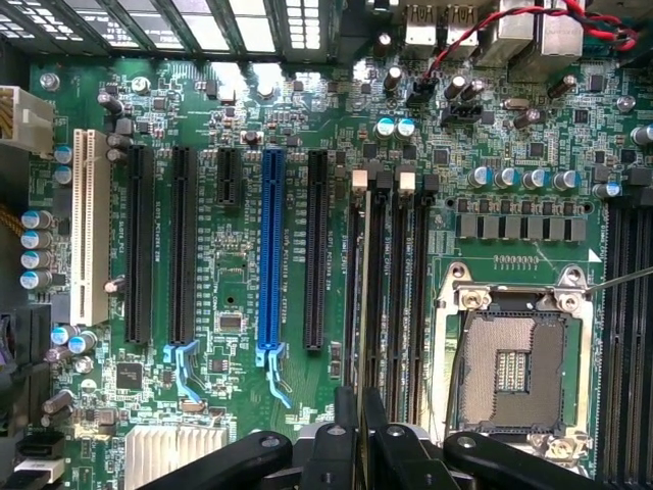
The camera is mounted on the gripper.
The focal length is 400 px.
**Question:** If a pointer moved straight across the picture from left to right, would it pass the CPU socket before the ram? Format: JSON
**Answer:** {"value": "no"}

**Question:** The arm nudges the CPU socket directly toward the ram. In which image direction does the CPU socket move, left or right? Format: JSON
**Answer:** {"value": "left"}

